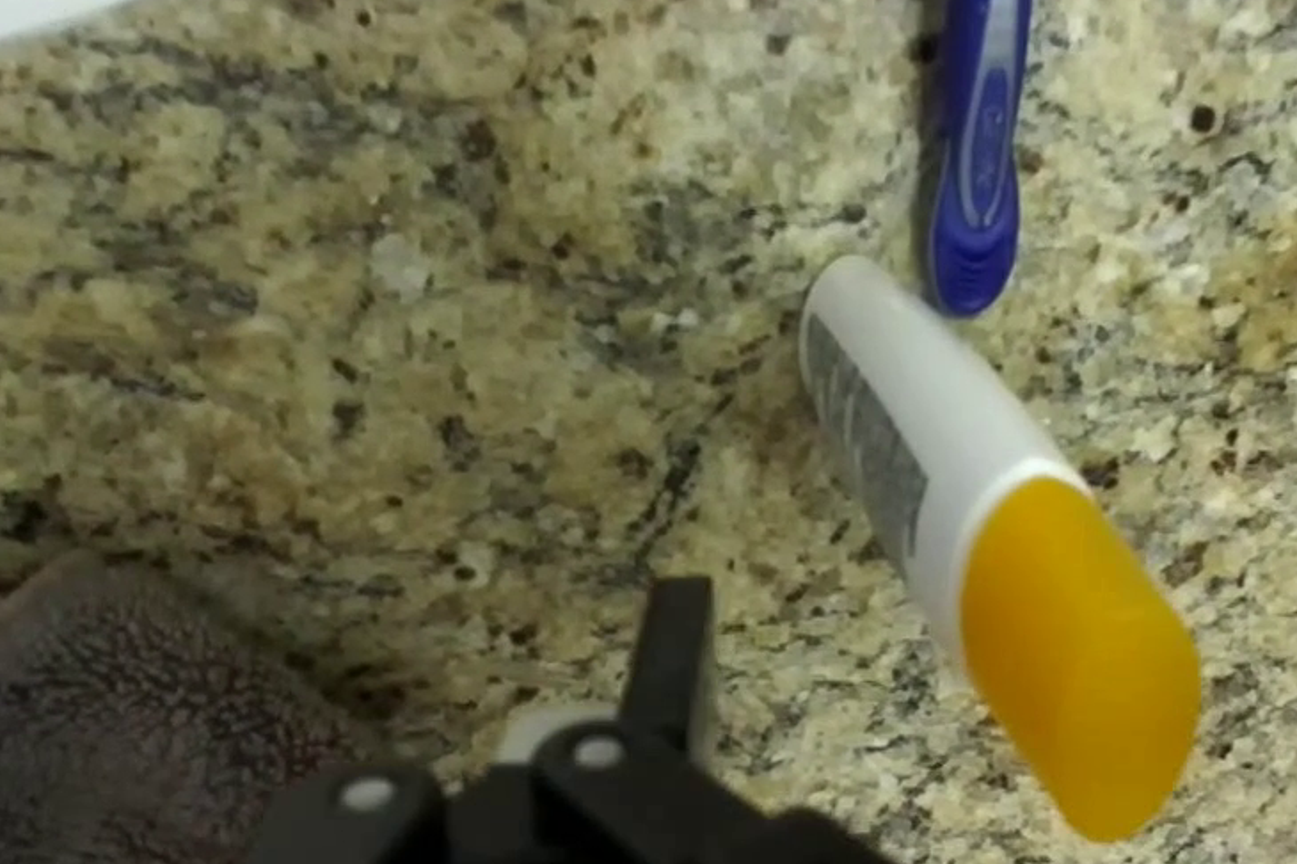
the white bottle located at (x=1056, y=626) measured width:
3 centimetres
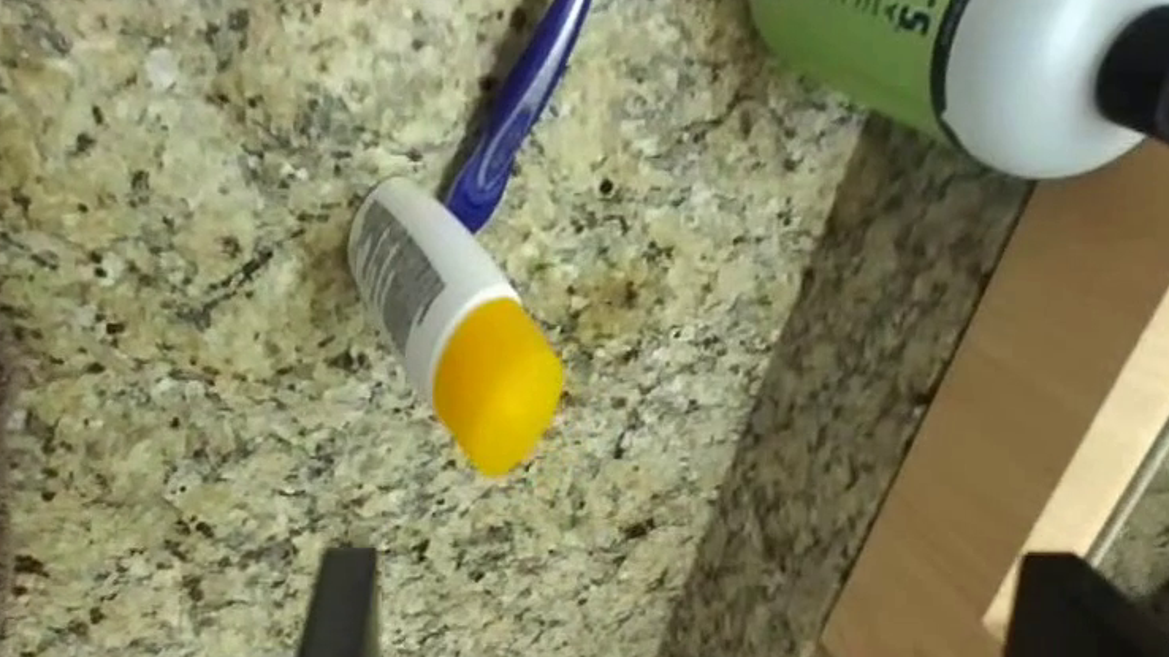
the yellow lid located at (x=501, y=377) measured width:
3 centimetres
